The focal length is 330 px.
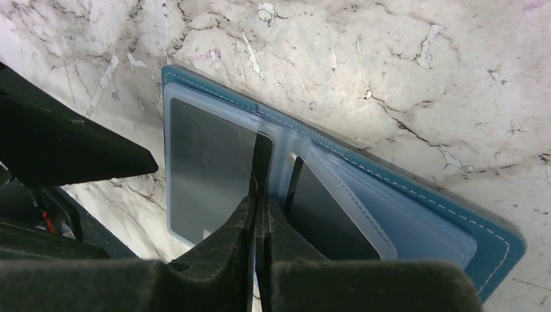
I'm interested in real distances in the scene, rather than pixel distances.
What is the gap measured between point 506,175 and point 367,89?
4.7 centimetres

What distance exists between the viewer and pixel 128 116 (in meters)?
0.210

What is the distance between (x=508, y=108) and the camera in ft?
0.282

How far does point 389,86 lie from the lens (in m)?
0.103

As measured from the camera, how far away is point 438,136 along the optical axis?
0.099 m

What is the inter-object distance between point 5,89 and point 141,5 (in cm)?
7.2

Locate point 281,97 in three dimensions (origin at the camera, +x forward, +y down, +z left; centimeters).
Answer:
(13.0, -2.3, -0.2)

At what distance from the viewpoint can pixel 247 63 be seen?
0.444ft

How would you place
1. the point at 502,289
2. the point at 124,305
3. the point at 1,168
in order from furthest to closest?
the point at 1,168, the point at 502,289, the point at 124,305

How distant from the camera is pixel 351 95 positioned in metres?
0.112

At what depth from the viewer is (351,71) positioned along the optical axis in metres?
0.109

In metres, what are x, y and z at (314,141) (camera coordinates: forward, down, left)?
(0.122, -0.005, -0.014)

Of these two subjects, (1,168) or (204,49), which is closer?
(204,49)

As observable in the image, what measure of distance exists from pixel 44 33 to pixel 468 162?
0.953 feet

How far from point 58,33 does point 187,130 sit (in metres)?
0.154

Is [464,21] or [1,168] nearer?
[464,21]

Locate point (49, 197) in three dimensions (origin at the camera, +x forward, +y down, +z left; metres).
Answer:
(0.368, 0.047, 0.256)

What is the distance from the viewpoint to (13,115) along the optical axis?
140mm

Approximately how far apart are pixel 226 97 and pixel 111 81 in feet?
0.352

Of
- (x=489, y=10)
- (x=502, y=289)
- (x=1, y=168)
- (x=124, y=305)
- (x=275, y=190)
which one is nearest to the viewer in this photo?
(x=124, y=305)

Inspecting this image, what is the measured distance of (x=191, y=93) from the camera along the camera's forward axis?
148 millimetres

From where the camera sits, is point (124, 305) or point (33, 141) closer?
point (124, 305)

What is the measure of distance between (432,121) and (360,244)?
48 millimetres
